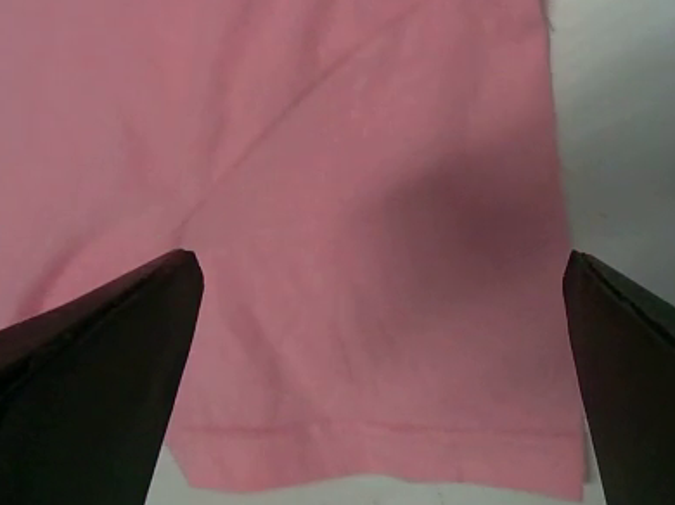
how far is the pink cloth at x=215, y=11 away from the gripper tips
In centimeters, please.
11.8 cm.

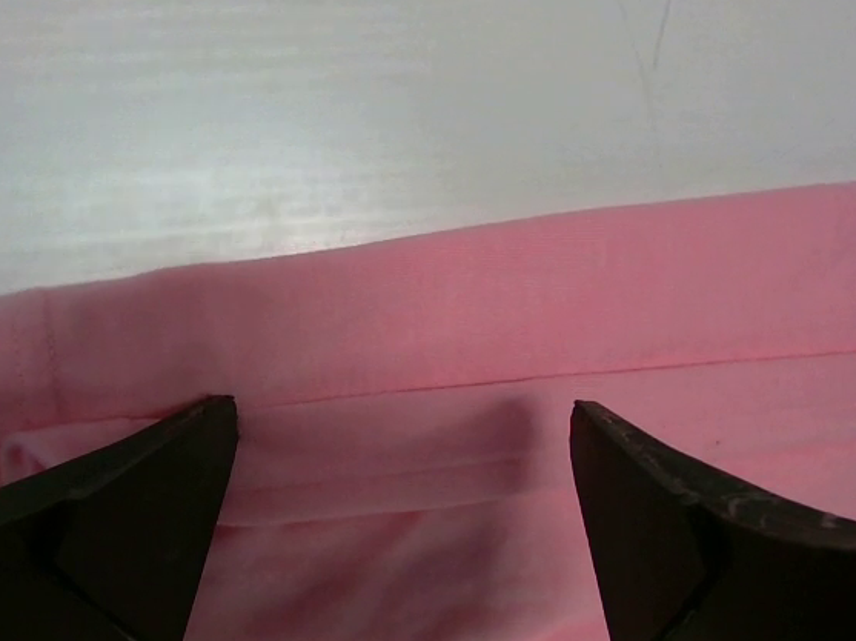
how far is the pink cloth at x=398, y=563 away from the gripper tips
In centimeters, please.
4.3 cm.

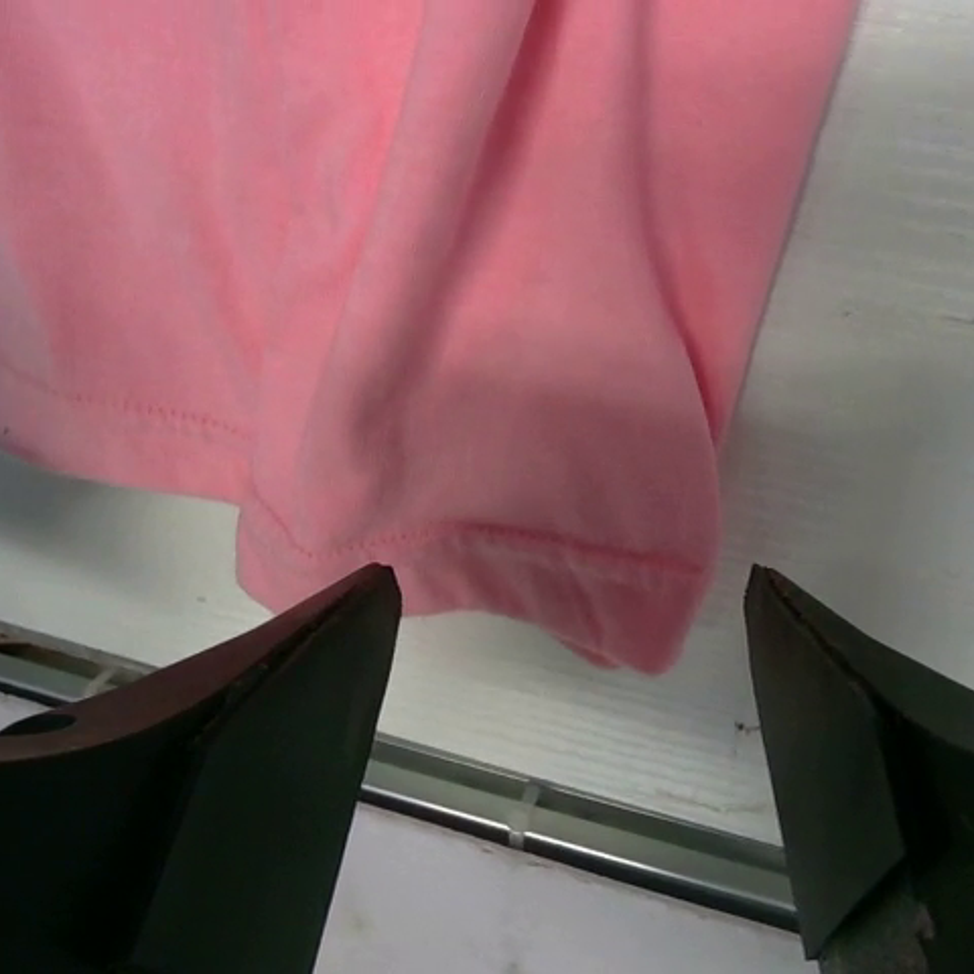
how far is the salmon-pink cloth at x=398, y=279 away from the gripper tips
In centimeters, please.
6.5 cm.

